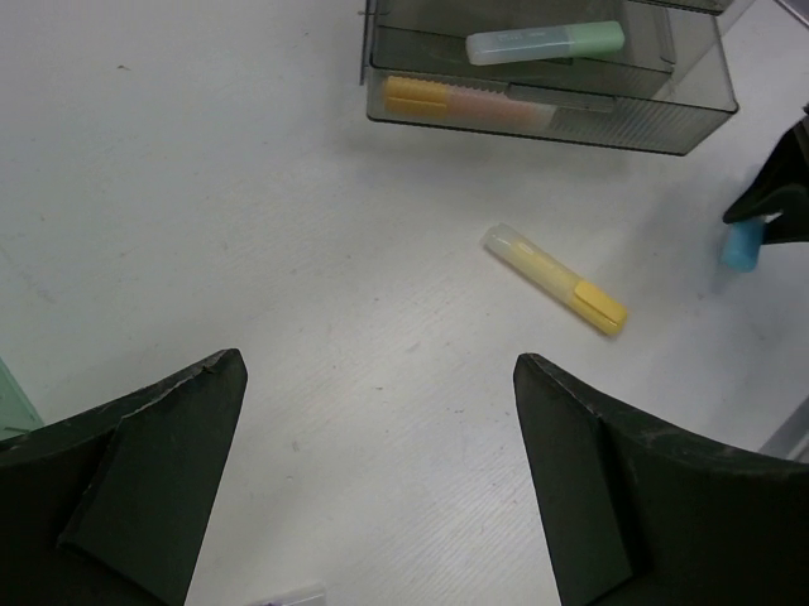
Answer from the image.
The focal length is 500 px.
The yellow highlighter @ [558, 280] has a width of 23 millimeters.
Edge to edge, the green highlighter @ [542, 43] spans 23 millimeters.
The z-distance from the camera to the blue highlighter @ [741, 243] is 369 millimeters.
